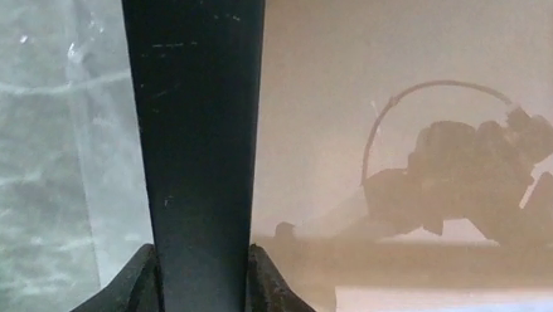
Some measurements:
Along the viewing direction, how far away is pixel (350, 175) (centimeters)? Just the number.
21.1
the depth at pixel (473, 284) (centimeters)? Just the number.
27.8
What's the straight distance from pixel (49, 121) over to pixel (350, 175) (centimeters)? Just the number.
11.1
